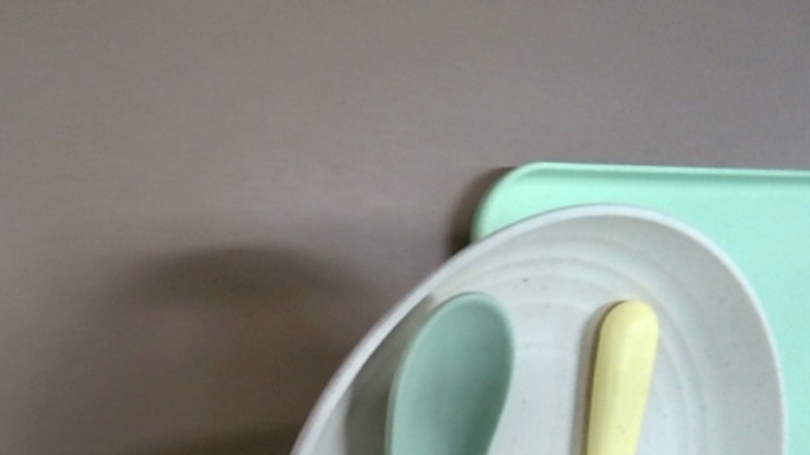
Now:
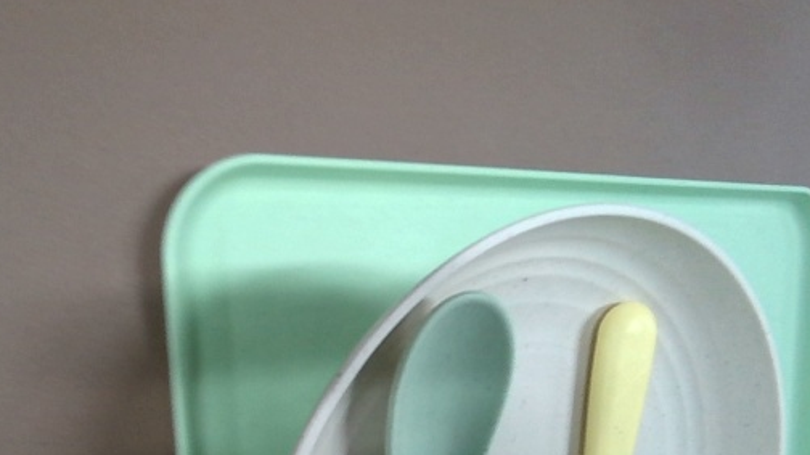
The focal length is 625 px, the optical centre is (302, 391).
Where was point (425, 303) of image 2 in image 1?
moved
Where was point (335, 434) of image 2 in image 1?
moved
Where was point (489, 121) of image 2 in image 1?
[685, 127]
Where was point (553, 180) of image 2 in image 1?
[729, 175]
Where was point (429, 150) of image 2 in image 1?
[639, 152]
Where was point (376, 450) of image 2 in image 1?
moved
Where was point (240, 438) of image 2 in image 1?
hidden
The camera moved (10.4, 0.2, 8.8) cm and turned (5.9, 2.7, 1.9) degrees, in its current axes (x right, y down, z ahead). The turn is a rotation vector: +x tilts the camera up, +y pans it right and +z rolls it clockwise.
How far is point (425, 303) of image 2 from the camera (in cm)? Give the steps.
Same point in image 1: it moved, so can't triangulate
Depth ~ 15.2 cm
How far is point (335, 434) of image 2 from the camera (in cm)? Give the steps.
Same point in image 1: it moved, so can't triangulate
Depth ~ 15.1 cm
